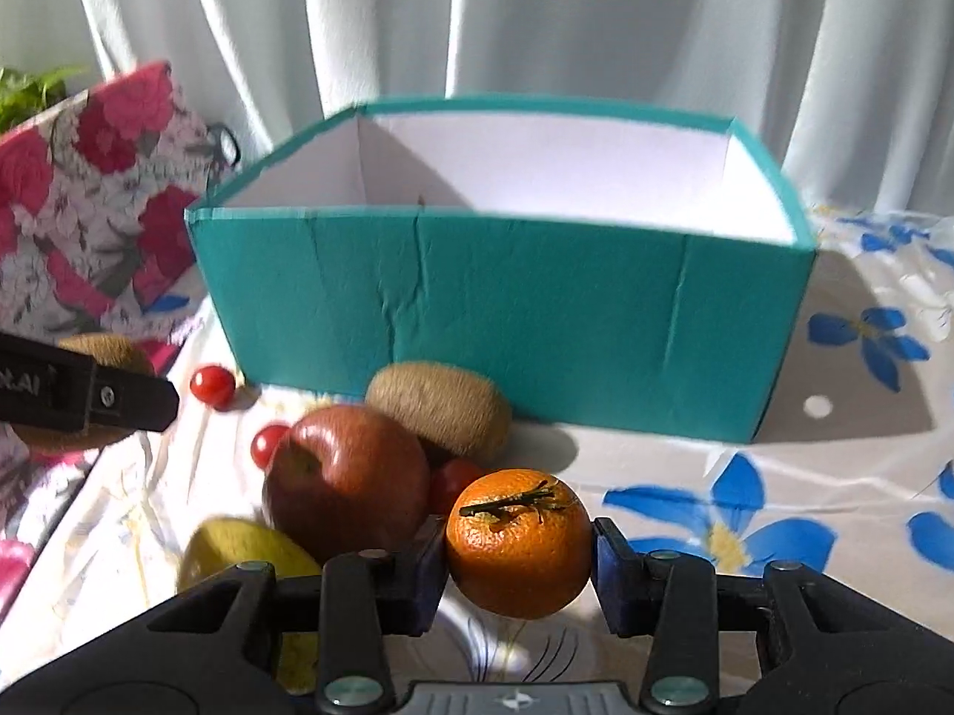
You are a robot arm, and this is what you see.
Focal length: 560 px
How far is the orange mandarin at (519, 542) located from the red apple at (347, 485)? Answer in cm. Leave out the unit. 9.6
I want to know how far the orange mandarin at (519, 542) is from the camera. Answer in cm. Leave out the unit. 11.3
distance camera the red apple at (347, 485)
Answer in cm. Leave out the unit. 18.7
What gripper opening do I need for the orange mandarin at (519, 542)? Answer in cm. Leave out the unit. 3.2
